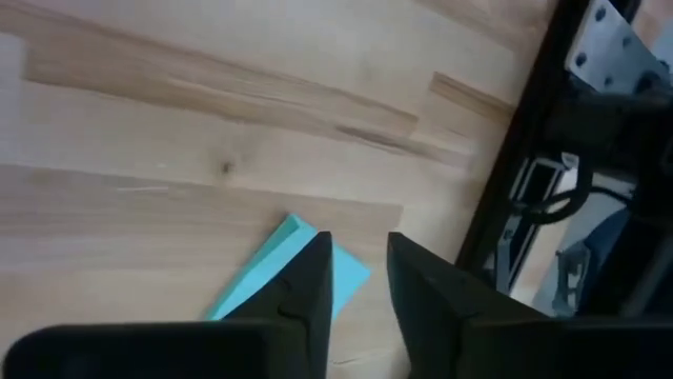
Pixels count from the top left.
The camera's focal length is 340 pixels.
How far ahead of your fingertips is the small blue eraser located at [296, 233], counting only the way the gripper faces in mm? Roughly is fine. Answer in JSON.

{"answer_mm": 74}

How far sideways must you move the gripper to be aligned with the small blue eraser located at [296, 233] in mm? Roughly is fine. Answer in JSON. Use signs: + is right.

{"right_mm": -34}

